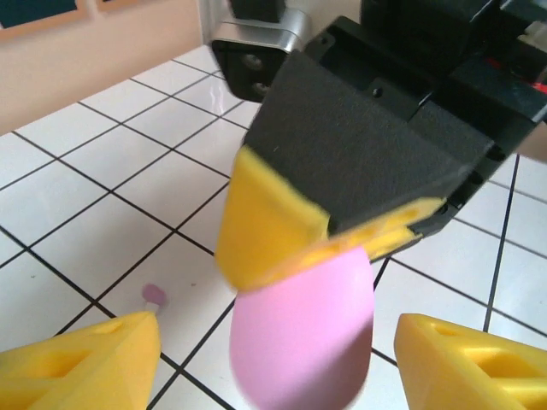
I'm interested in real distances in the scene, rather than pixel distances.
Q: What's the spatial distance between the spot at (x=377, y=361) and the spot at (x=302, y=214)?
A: Around 24.1 cm.
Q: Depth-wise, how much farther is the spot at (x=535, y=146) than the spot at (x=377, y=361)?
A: 25.8 cm behind.
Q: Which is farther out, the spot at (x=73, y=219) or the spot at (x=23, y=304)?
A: The spot at (x=73, y=219) is further away.
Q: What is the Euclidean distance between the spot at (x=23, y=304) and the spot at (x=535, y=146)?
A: It's about 70.2 cm.
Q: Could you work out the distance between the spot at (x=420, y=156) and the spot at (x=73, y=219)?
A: 37.3 cm or so.
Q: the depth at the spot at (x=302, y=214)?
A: 8.3 cm or so.
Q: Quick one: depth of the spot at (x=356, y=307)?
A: Close to 9.6 cm.
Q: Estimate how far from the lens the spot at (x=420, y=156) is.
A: 8.1 cm, roughly.
